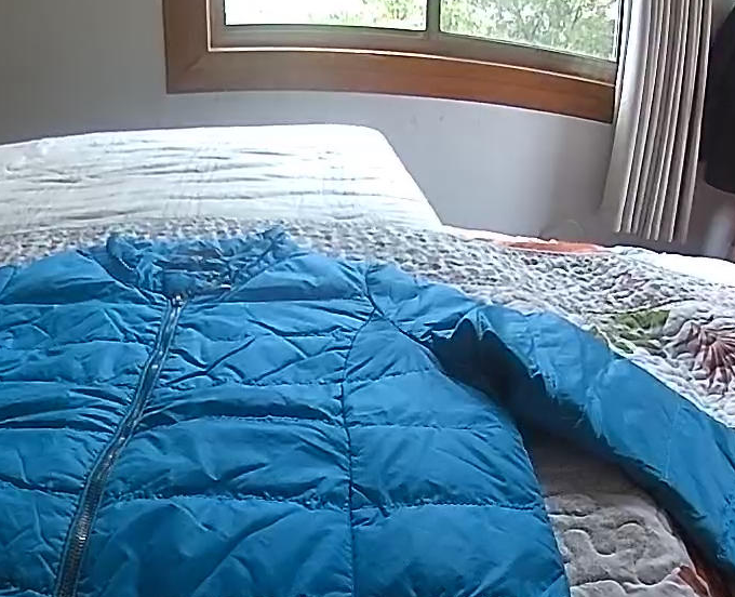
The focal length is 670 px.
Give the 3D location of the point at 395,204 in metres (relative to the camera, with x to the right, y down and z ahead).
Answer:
(0.039, -0.125, 0.883)

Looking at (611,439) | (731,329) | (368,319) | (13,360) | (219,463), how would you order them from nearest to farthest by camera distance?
(219,463) → (611,439) → (13,360) → (368,319) → (731,329)

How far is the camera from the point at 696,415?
471 mm

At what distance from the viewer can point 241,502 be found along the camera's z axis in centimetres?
30.0

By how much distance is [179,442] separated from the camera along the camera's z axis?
33.5 centimetres

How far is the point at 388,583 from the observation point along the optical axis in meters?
0.268

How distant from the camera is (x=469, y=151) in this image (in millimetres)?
2172

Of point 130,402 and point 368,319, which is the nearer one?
point 130,402

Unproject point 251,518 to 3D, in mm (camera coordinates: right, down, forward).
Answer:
(-53, 101, 290)

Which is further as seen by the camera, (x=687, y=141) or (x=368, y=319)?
(x=687, y=141)

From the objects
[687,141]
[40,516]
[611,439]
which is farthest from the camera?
[687,141]

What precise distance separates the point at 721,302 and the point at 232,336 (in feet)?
1.809

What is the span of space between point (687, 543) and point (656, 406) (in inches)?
4.34

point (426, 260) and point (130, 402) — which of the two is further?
point (426, 260)

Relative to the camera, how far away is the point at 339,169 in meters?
1.037

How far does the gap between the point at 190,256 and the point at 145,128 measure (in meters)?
1.558

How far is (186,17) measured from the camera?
1.906m

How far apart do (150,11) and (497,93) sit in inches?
43.66

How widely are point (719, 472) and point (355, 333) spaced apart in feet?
0.948

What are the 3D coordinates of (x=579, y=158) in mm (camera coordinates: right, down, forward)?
(741, -513, 2211)

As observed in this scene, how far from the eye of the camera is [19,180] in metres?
0.996

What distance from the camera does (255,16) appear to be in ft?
6.729

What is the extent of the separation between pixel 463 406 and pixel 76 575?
9.72 inches
